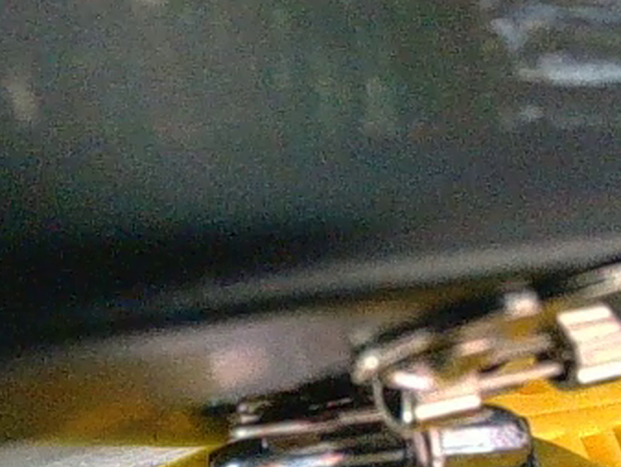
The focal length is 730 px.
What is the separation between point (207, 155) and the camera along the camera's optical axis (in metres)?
0.04

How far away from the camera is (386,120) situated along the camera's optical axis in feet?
0.15

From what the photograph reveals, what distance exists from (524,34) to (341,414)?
1.56 inches

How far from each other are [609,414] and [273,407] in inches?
4.35

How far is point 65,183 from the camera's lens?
0.04 meters

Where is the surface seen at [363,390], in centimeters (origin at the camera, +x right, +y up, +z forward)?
(0.5, -1.5, 7.1)

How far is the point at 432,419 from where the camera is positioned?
0.07 meters

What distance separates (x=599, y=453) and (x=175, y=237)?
136 mm

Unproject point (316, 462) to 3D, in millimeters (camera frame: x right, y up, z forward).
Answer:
(1, -23, 73)

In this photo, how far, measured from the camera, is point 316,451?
7.3 cm

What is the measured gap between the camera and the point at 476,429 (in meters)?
0.07

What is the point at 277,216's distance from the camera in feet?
0.15

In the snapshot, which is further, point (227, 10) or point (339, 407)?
point (339, 407)

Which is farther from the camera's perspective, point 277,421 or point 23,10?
point 277,421

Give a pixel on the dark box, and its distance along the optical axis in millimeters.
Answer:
[251,45], 44 millimeters

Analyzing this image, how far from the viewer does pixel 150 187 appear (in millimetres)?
44
